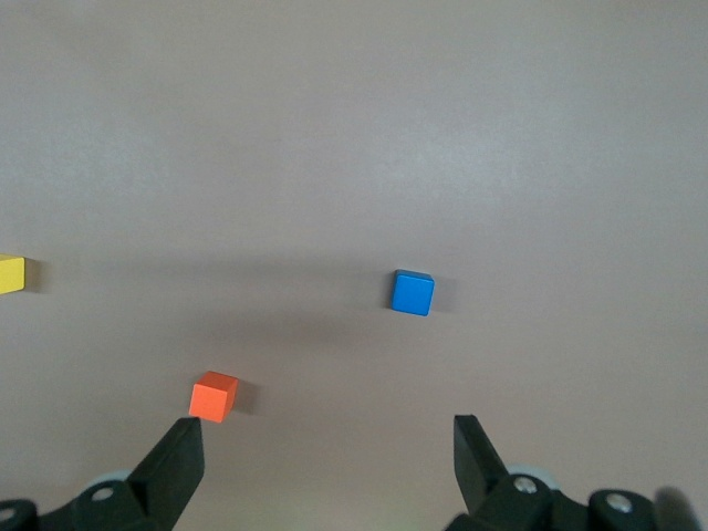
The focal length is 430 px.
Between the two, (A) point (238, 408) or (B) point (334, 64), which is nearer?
(B) point (334, 64)

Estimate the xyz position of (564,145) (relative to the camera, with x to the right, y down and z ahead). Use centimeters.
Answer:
(28.1, -16.5, 57.5)

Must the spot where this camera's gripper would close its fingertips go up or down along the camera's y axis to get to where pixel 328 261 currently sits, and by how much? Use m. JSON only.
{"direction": "up", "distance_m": 0.068}

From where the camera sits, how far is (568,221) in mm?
590

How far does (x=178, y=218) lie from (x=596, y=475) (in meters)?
0.734

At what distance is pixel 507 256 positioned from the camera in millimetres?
602

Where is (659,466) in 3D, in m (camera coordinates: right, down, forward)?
(0.454, 0.298, 0.635)

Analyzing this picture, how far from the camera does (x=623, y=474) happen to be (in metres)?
0.641

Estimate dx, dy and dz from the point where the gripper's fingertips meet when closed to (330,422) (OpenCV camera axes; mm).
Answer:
(-30, 178, 492)

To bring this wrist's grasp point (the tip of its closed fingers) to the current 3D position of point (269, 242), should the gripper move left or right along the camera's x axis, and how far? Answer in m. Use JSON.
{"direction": "left", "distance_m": 0.115}

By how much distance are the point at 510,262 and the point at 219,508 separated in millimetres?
601

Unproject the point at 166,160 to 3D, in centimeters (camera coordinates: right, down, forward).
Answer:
(-27.2, -15.2, 61.0)

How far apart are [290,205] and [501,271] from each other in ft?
1.030

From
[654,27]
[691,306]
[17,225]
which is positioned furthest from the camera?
[17,225]

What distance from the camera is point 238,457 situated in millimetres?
674

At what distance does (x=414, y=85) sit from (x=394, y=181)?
130 mm

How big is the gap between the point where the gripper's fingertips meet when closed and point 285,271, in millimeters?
473

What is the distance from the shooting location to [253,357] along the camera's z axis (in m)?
0.647

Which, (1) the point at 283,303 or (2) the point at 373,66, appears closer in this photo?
(2) the point at 373,66

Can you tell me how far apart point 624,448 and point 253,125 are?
2.361ft

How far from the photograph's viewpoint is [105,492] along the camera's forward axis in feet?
0.342

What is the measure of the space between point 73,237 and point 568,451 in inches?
31.91

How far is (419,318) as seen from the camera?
0.623 metres

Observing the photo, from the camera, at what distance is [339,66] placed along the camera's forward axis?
577 millimetres

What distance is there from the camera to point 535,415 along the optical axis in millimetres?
635

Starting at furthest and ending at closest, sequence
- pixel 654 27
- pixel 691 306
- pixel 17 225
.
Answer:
pixel 17 225 > pixel 691 306 > pixel 654 27
